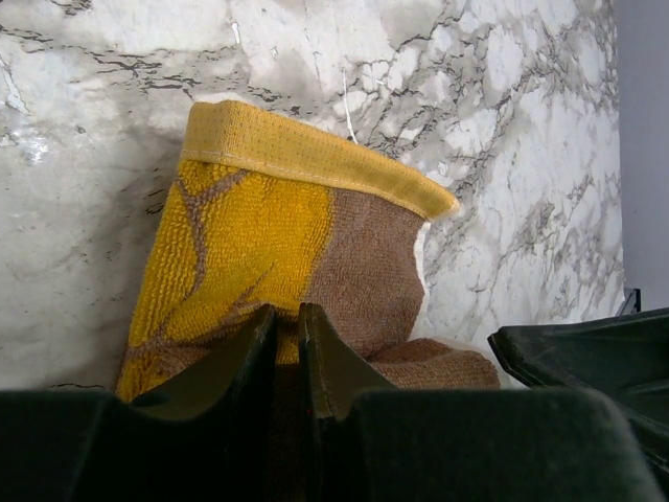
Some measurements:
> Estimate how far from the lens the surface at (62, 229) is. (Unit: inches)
approx. 4.4 in
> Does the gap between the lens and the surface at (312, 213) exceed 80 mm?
yes
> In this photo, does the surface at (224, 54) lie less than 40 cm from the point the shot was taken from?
yes
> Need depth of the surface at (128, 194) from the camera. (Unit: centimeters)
approx. 12.5 cm
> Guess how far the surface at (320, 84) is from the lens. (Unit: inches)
approx. 7.2 in
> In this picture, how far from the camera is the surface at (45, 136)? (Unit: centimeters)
approx. 10.9 cm
